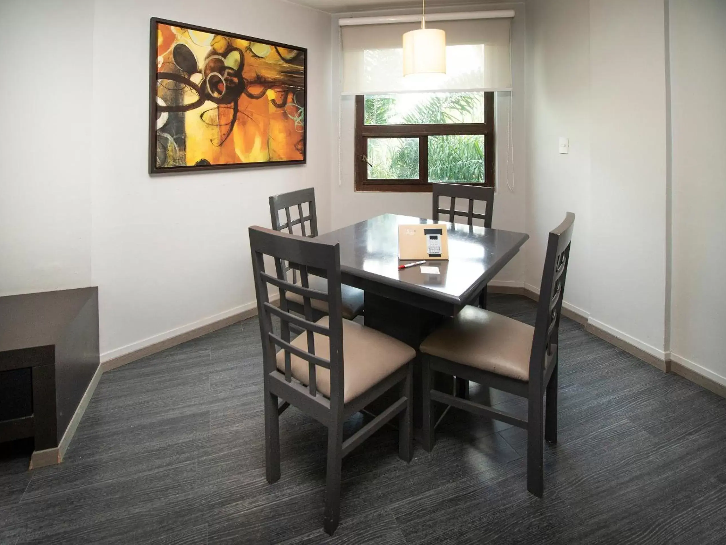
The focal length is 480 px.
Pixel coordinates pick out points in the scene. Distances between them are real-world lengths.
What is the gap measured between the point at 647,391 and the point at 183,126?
9.83 feet

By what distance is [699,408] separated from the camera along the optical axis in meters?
2.32

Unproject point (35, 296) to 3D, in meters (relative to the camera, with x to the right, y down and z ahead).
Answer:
(-1.66, 0.12, 2.38)

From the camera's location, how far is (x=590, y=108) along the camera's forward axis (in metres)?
3.23

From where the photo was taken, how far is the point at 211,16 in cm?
304

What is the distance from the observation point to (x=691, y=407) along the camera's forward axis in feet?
7.65

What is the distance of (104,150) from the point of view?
2.58 m

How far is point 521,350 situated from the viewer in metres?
1.78

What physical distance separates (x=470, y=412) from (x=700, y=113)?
1892mm

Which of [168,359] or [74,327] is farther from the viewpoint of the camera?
[168,359]

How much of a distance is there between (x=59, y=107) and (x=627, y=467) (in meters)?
3.06

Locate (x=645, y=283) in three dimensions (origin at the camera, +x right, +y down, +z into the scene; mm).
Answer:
(1626, 66, 2814)

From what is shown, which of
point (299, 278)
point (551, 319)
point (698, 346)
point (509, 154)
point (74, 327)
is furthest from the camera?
point (509, 154)

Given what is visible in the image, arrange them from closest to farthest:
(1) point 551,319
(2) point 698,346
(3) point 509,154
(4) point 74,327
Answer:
1. (1) point 551,319
2. (4) point 74,327
3. (2) point 698,346
4. (3) point 509,154

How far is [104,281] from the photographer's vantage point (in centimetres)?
266

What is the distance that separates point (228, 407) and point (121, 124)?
167 centimetres

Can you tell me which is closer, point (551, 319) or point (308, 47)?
point (551, 319)

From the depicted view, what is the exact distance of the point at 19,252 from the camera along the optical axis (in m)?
2.35

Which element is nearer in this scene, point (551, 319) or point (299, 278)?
point (551, 319)

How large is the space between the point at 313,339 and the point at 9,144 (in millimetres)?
1909

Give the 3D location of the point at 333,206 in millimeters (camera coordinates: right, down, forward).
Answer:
(-264, -584, 4220)

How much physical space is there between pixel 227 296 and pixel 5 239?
1.40 m

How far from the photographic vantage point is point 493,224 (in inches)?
163
